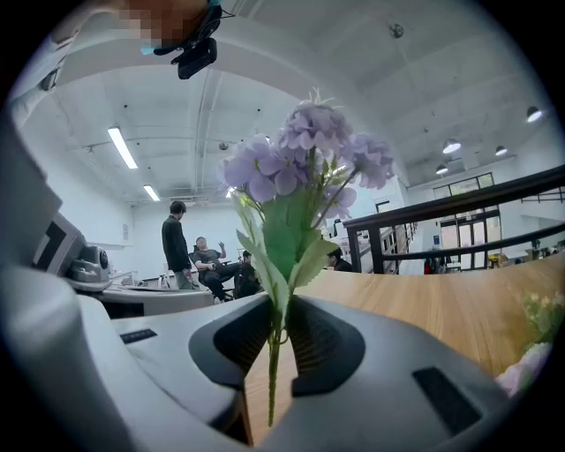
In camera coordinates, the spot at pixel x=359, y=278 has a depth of 519 mm.
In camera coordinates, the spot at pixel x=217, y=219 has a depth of 5549 mm.
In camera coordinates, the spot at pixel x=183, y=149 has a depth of 2535 mm.
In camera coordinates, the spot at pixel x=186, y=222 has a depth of 4881 mm.
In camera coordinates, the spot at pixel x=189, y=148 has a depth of 2585 mm.
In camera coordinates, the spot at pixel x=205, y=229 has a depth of 5227 mm.
